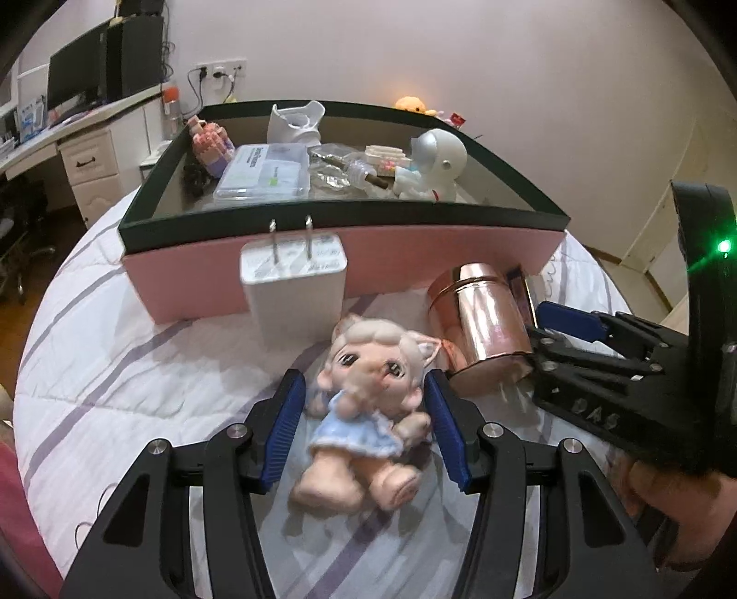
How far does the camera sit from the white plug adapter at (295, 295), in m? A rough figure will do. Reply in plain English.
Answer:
From the viewpoint of this photo, the white plug adapter at (295, 295) is 0.10 meters away.
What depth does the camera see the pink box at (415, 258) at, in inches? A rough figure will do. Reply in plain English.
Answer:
Along the camera's viewing axis, the pink box at (415, 258) is 6 inches out.
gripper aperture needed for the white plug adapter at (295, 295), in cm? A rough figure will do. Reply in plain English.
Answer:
The white plug adapter at (295, 295) is roughly 4 centimeters across.
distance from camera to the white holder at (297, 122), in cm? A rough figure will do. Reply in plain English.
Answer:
The white holder at (297, 122) is at a depth of 24 centimeters.
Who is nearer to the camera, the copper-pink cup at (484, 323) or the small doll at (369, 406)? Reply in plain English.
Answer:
Measured from the camera, the closer of the copper-pink cup at (484, 323) and the small doll at (369, 406) is the small doll.
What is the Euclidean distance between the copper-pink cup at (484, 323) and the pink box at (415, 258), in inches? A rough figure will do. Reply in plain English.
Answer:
The straight-line distance between the copper-pink cup at (484, 323) and the pink box at (415, 258) is 2 inches.
